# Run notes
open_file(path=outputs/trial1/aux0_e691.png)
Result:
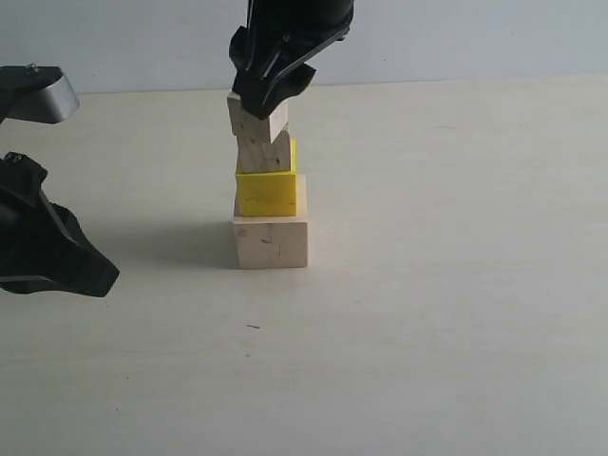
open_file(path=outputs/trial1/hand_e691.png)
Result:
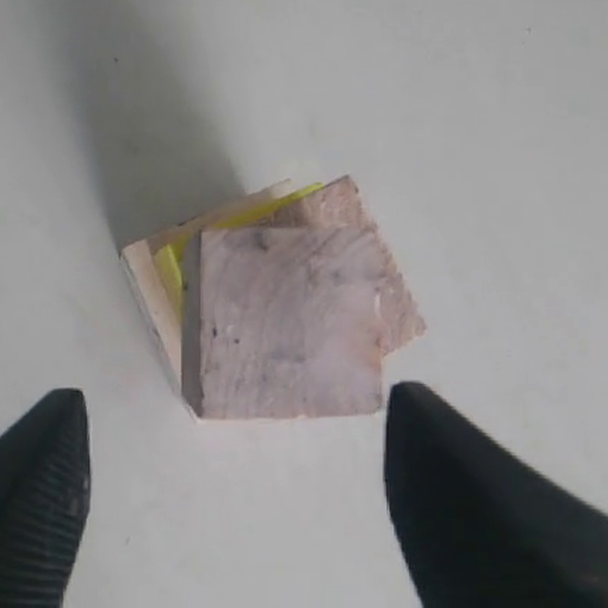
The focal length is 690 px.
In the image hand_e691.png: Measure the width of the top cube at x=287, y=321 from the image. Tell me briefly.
Maybe 4.3 cm.
